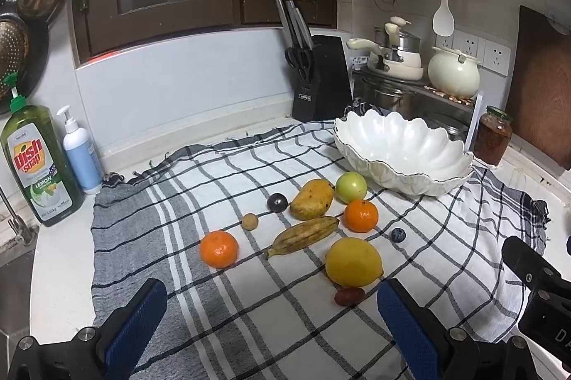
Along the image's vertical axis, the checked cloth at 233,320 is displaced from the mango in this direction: down.
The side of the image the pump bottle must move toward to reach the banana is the right.
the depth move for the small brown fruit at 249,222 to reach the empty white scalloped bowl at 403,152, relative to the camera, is farther
